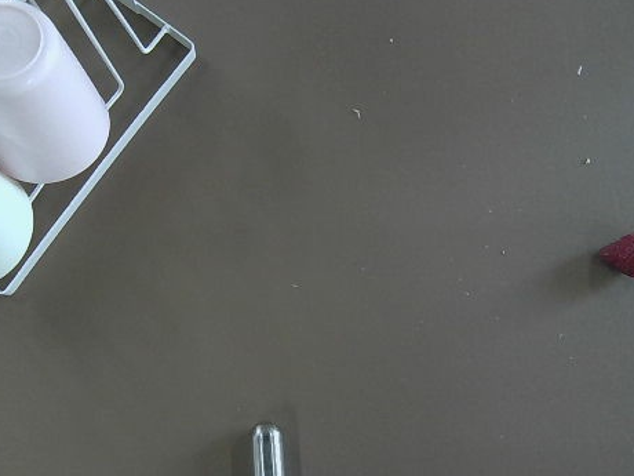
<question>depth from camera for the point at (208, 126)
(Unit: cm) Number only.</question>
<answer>47.6</answer>
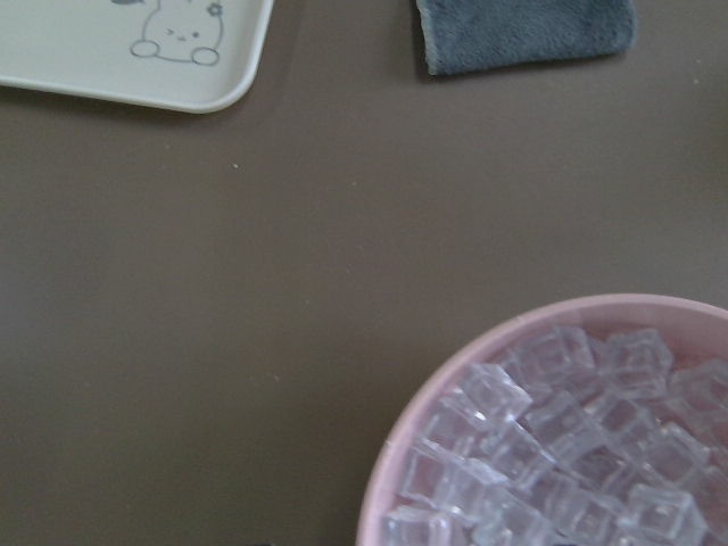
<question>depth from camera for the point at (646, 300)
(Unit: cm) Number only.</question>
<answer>19.8</answer>
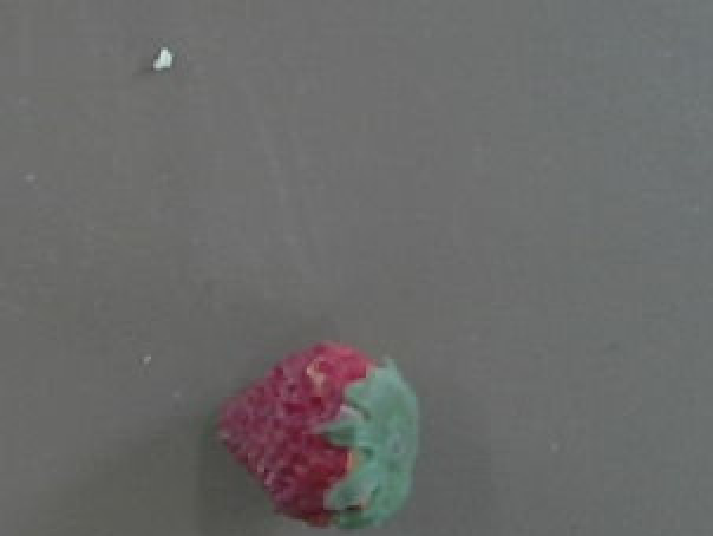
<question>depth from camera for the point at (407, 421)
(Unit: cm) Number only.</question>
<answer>19.8</answer>
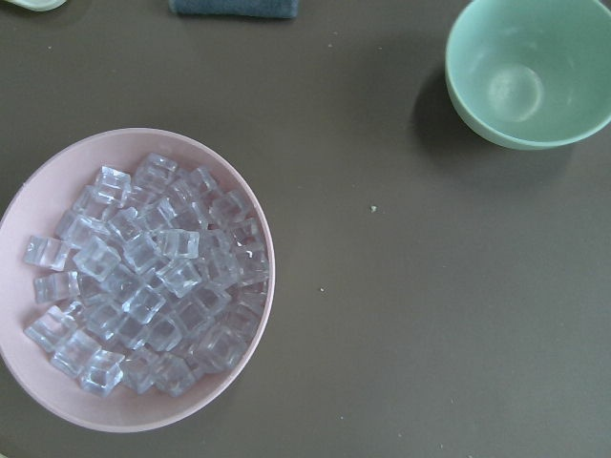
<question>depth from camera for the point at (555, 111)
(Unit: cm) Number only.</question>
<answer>35.8</answer>
